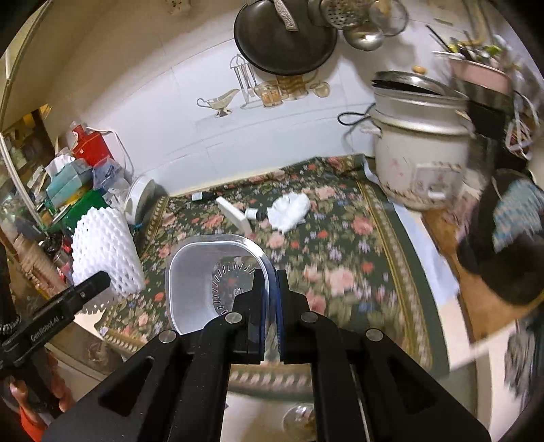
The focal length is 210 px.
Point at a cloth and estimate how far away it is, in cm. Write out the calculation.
Location: (288, 212)
Opposite edges: (269, 222), (309, 200)
Apparent size = √((309 − 269)² + (222 − 200)²) = 46 px
True size ≈ 10.9 cm
Distance from the camera = focal length × true size ÷ apparent size = 210 × 10.9 ÷ 46 = 49.8 cm
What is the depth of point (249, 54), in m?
0.365
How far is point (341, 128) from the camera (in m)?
0.516
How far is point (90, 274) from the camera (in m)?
0.148
